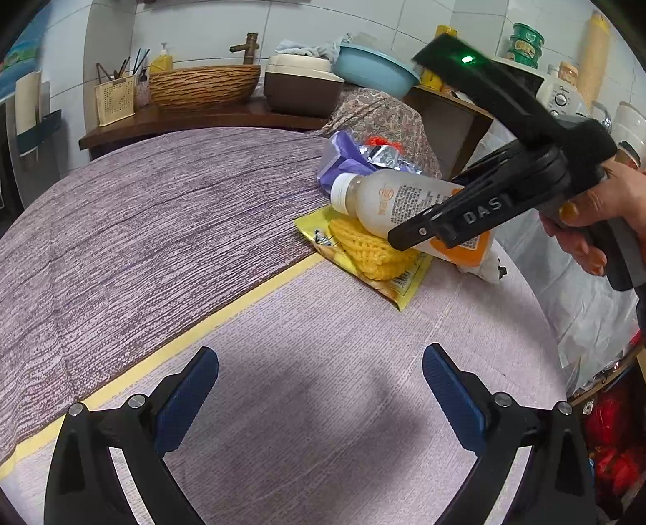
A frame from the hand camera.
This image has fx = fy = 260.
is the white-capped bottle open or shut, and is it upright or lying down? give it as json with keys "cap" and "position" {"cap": "shut", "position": "lying down"}
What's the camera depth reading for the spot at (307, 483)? ~3.9 inches
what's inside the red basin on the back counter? the basin at the back is light blue, not red.
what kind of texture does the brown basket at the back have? woven, like wicker
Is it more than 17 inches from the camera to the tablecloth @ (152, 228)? nope
